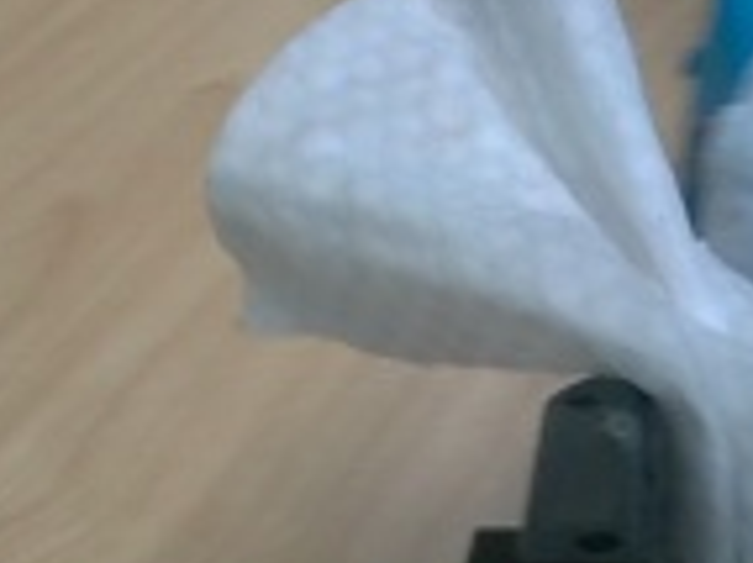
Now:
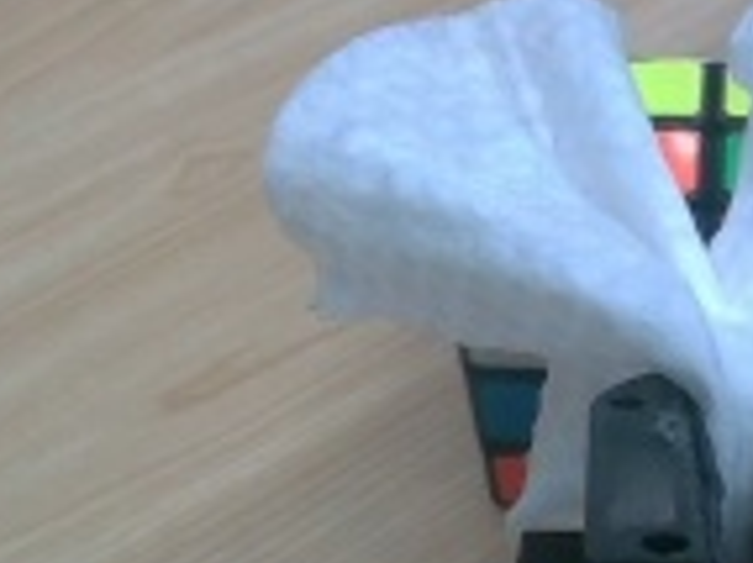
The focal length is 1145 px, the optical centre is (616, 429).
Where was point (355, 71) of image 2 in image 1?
moved
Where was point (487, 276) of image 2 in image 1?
moved
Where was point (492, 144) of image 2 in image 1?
moved
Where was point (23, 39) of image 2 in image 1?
out of view
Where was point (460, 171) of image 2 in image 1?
moved
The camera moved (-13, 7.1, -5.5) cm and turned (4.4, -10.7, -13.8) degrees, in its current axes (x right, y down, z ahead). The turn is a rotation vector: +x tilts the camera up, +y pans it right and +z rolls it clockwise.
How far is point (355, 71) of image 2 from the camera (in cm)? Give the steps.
Match in image 1: it moved, so can't triangulate
Depth ~ 9.4 cm
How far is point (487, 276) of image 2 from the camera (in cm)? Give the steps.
Match in image 1: it moved, so can't triangulate
Depth ~ 8.9 cm
